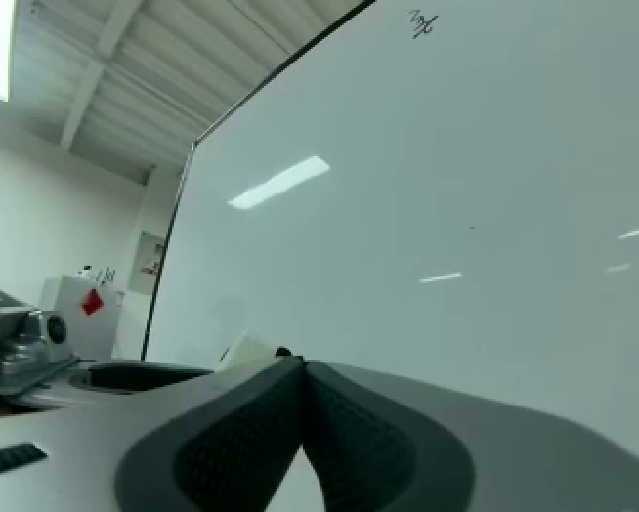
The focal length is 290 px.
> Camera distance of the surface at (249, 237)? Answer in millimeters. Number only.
360
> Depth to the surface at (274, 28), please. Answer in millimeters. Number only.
1349
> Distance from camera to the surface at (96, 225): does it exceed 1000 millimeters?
Yes.
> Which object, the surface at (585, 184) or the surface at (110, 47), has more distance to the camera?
surface at (110, 47)
